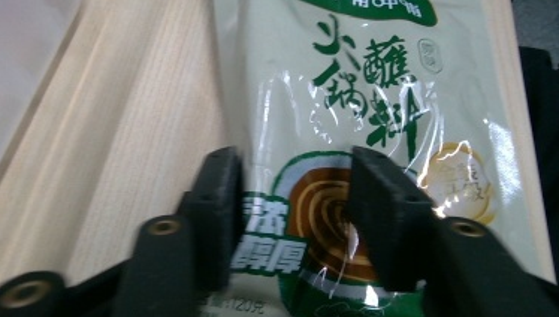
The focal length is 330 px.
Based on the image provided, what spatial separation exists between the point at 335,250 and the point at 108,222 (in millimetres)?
73

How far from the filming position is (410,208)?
6.8cm

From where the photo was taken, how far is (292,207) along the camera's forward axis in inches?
3.33

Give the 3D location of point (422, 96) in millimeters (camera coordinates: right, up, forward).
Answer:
(54, 24, 125)

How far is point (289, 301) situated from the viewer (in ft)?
0.266

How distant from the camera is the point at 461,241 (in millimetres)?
63

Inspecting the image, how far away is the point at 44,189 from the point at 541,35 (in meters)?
1.388

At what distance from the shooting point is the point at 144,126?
0.116 m

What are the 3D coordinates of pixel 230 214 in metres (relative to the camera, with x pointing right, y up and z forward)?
(-0.011, -0.013, 0.074)

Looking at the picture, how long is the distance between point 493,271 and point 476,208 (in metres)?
0.063

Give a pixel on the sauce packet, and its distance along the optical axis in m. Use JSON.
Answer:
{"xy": [366, 87], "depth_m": 0.123}

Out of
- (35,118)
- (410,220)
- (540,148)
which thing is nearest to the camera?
(410,220)

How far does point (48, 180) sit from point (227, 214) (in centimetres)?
7.5

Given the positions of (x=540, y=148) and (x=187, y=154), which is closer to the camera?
(x=187, y=154)

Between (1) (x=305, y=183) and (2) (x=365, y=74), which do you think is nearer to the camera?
(1) (x=305, y=183)

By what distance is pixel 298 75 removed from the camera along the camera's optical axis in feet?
0.377

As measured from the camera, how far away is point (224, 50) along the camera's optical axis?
0.127 m

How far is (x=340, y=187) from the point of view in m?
0.092
